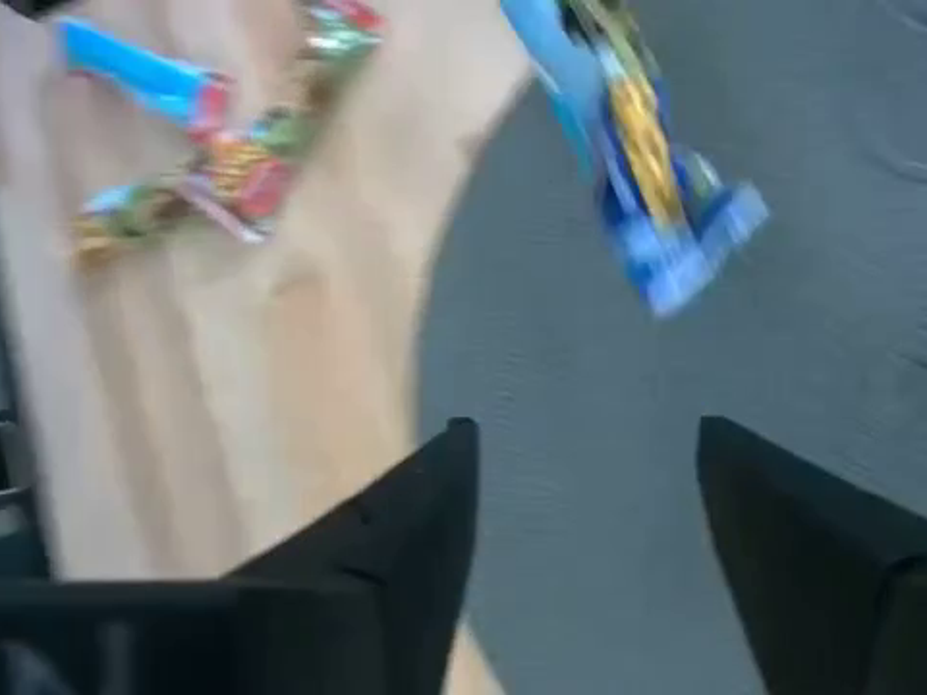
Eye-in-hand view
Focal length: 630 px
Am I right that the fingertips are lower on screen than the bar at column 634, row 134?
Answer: yes
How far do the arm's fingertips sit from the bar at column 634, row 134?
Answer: about 0.066 meters
